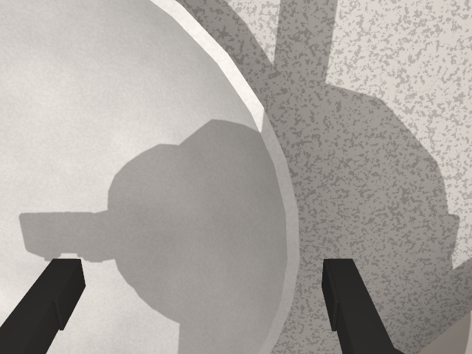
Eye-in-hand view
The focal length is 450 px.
Q: At what distance from the camera does the spot at (153, 327) appear in cm? Return JSON.
A: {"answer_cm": 15.3}
Q: Need to align with the bowl at (141, 180): what's my horizontal and vertical correction in cm? Return JSON. Use signs: + is right and down.
A: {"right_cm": -1.9, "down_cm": -2.4}
Q: remaining fingertip advance to the bowl at (141, 180) in cm? Return JSON.
A: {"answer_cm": 1.5}
Q: Which side of the fingers is the spot at (404, 330) on, and how far over in cm? Return JSON. Use signs: + is right.
A: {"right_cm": 6.9}
Q: How far left or right of the fingertips is the spot at (153, 327) in cm? Return JSON. Use signs: + is right.
A: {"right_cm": -1.8}
Q: What distance separates the spot at (404, 330) from the camera in cm? Return JSON.
A: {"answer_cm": 16.0}
Q: The spot at (57, 130): how far in front of the fingers, along the direction the hand points in cm? Return JSON.
A: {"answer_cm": 1.6}
